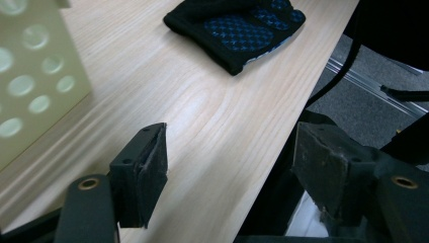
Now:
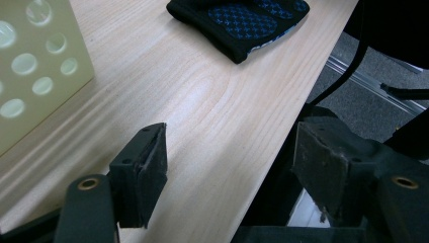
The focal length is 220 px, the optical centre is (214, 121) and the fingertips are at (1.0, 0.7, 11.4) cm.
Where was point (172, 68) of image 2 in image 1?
[168, 81]
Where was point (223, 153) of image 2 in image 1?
[218, 166]
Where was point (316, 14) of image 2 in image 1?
[312, 23]
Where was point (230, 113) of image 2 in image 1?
[225, 126]
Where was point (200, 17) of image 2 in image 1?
[196, 30]
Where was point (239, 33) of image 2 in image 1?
[235, 46]
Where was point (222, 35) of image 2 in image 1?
[217, 48]
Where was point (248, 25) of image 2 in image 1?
[244, 37]
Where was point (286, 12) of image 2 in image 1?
[282, 23]
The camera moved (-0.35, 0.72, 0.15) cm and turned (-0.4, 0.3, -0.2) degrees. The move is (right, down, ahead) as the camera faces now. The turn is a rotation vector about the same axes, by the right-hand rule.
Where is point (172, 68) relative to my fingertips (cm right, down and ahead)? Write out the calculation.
Match in image 1: (168, 81)
Lens distortion: small
Without the rotation = (168, 81) rotated by (0.4, -0.3, 0.2) degrees = (167, 79)
Disparity in y = 79 - 68 = 11 px
Pixels from centre = 79 - 121 = -42 px
Depth = (focal length · move down - pixels from centre · move ahead) / disparity = (220 · 0.72 - (-42) · 0.15) / 11 = (158.4 - (-6.3)) / 11 = 164.7 / 11 = 15.0 cm
Right of the camera = (x - centre x) · depth / focal length = (172 - 214) · 15.0 / 220 = -2.9 cm
Down from the camera = (y - centre y) · depth / focal length = (68 - 121) · 15.0 / 220 = -3.6 cm
From the fingertips = (right, down, depth) - fingertips = (-2.9, -3.6, 15.0) - (1.0, 0.7, 11.4) = (-3.9, -4.3, 3.6) cm
Is that point where the fingertips would close? no
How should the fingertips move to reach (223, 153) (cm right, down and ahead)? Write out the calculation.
Match in image 1: (218, 166)
Lens distortion: small
Without the rotation = (218, 166) rotated by (0.4, -0.3, 0.2) degrees = (217, 164)
Disparity in y = 164 - 153 = 11 px
Pixels from centre = 164 - 121 = 43 px
Depth = (focal length · move down - pixels from centre · move ahead) / disparity = (220 · 0.72 - 43 · 0.15) / 11 = (158.4 - 6.45) / 11 = 151.95 / 11 = 13.8 cm
Right of the camera = (x - centre x) · depth / focal length = (223 - 214) · 13.8 / 220 = 0.6 cm
Down from the camera = (y - centre y) · depth / focal length = (153 - 121) · 13.8 / 220 = 2.0 cm
From the fingertips = (right, down, depth) - fingertips = (0.6, 2.0, 13.8) - (1.0, 0.7, 11.4) = (-0.4, 1.3, 2.4) cm
Is that point where the fingertips would close? no
